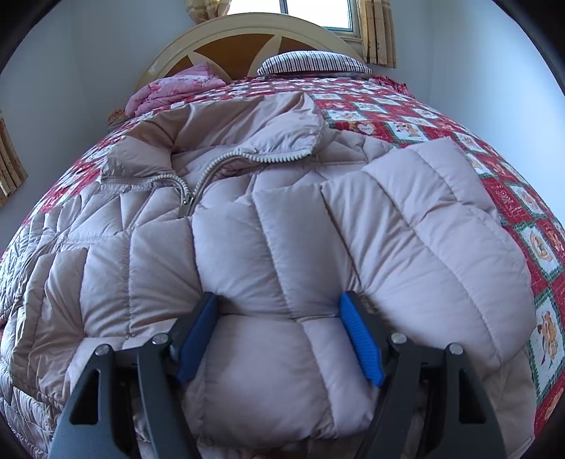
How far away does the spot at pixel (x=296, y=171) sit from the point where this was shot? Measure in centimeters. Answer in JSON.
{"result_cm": 17.5}
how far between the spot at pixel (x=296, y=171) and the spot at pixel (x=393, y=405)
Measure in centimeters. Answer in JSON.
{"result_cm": 17.1}
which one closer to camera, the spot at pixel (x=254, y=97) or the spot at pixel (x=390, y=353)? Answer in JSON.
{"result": "spot at pixel (x=390, y=353)"}
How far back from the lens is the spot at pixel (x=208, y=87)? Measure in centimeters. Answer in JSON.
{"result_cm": 89.5}
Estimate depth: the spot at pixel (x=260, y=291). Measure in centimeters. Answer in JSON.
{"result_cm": 10.0}
